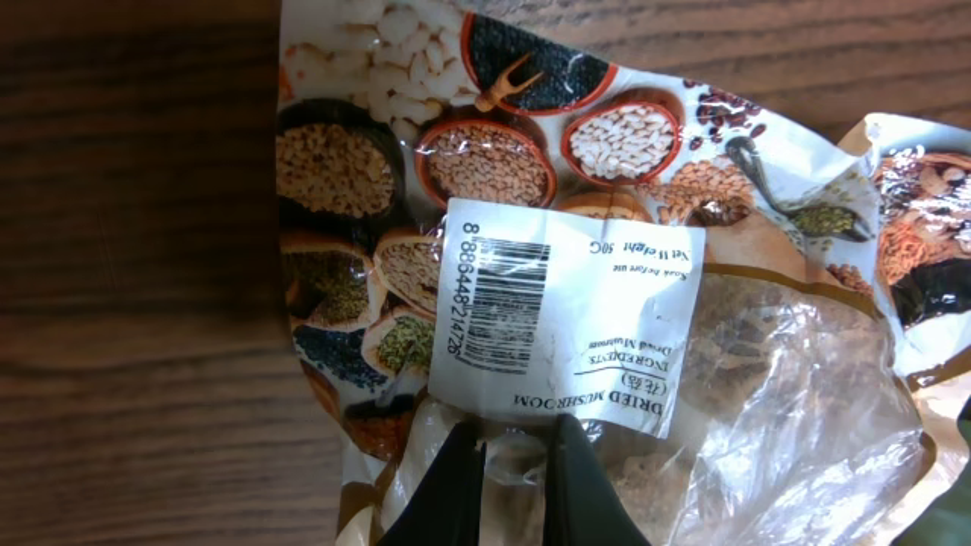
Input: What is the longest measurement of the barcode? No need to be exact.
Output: 22 mm
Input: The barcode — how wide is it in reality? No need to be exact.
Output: 11 mm
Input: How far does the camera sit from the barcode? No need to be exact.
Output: 80 mm
